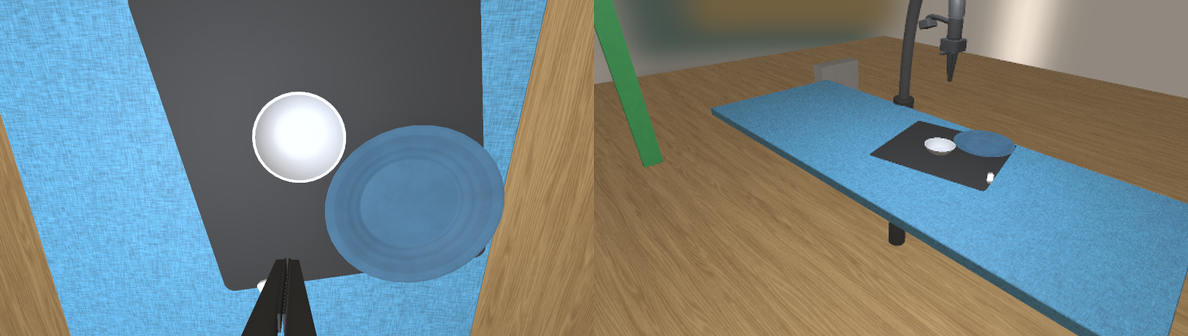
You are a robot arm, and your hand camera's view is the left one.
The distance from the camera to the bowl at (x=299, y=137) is 37.1 centimeters.
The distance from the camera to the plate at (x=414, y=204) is 39.2 centimeters.
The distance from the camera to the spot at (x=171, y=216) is 41.9 centimeters.
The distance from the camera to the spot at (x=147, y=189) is 40.8 centimeters.
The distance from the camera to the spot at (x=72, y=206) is 42.1 centimeters.
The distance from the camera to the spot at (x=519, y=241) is 127.5 centimeters.
